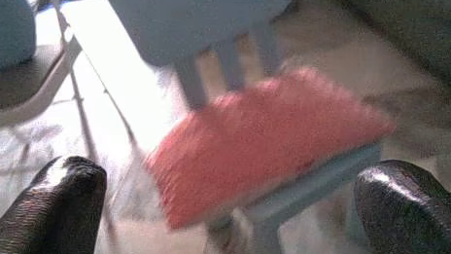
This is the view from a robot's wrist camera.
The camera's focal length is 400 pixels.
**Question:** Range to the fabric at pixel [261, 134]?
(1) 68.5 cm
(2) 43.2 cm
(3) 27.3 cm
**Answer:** 1

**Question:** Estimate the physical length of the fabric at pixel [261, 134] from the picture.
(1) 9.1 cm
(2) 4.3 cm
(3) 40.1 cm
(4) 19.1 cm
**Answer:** 3

